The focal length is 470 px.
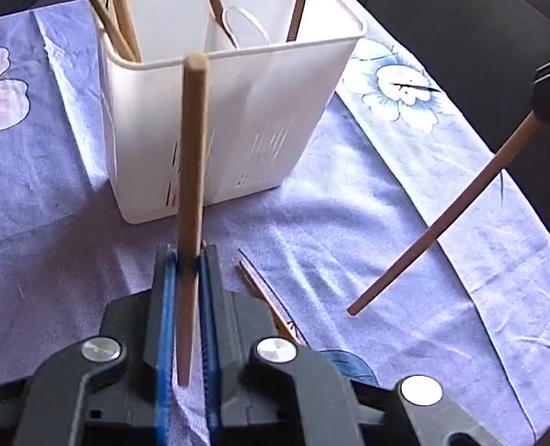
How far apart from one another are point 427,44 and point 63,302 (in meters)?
0.79

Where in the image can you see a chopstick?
(193, 180)

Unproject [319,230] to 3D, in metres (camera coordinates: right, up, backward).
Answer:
(0.035, -0.006, -0.359)

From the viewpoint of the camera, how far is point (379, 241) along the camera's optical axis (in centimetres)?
36.8

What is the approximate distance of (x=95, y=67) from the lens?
1.255 feet

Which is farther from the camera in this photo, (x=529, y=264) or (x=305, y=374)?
(x=529, y=264)

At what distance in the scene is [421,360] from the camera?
0.33 metres

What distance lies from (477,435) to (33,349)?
26.7 centimetres

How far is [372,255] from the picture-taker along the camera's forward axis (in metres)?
0.36

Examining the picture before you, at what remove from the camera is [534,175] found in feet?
2.63

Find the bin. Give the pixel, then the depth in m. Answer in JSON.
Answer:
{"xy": [235, 120], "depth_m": 0.254}

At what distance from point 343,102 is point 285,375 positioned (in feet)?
1.26

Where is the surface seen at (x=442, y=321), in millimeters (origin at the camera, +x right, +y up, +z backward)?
(133, -80, -347)

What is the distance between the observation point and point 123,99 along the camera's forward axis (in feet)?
0.67

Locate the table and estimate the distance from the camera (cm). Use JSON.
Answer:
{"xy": [8, 210], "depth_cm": 29.4}

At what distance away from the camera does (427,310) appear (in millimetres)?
348

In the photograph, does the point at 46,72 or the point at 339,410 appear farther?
the point at 46,72

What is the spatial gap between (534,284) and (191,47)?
0.37 meters

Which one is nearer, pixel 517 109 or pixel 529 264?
pixel 529 264

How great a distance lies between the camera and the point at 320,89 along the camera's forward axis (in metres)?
0.26
